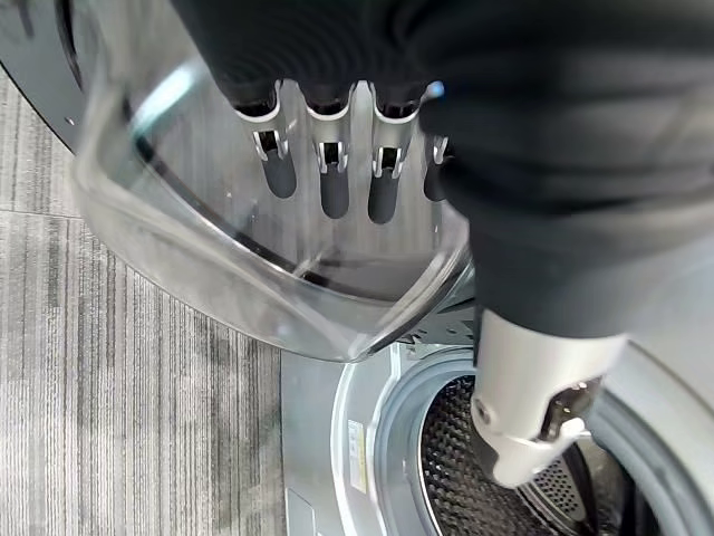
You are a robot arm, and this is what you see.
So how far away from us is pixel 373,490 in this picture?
About 45.4cm.
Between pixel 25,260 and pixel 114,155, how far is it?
My estimate is 38.9cm.
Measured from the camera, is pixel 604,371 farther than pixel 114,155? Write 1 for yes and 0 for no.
0
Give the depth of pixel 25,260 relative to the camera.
That's 46.1cm.
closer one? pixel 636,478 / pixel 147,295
Pixel 636,478 sits closer.
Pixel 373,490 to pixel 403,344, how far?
It's about 19.3cm.
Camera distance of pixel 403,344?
Depth: 45.3cm.
